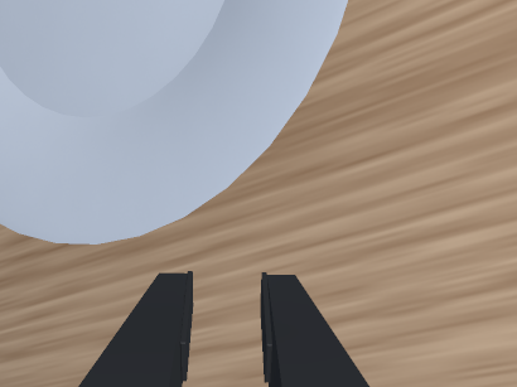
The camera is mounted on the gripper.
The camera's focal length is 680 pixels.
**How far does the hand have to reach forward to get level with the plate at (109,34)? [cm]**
12.2 cm

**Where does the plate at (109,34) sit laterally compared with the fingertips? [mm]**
left by 40 mm

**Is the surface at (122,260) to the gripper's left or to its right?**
left

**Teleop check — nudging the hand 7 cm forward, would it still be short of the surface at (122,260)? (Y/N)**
Y

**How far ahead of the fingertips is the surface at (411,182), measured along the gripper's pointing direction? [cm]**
6.3 cm

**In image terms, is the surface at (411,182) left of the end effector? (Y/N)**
N

